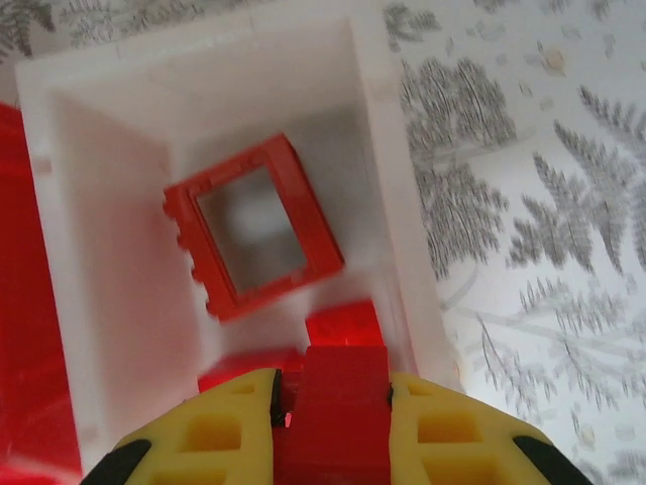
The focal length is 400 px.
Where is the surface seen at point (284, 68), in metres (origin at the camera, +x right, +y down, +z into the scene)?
(-0.015, -0.064, 0.144)

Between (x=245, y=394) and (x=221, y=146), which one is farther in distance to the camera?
(x=221, y=146)

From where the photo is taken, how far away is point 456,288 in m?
0.19

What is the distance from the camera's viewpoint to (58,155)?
128mm

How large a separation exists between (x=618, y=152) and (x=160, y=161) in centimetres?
21.7

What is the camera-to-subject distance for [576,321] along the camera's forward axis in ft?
0.61

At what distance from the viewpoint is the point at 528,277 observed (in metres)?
0.19

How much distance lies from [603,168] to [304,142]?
143mm

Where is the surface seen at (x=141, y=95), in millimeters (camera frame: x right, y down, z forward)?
(-67, -54, 143)

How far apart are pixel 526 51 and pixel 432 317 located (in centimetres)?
14.9

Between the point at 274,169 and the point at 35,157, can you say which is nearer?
the point at 35,157

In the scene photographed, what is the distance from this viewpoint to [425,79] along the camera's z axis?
0.630 ft

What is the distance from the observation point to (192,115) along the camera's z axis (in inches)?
6.62

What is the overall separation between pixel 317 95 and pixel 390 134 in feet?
0.23

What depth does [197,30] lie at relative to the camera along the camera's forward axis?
4.83 inches

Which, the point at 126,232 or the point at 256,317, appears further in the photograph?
the point at 256,317

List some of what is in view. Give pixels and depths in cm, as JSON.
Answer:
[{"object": "white bin", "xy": [392, 192], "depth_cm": 11.7}, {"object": "red brick", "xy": [331, 415], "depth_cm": 7.1}]

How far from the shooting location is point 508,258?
7.42 inches
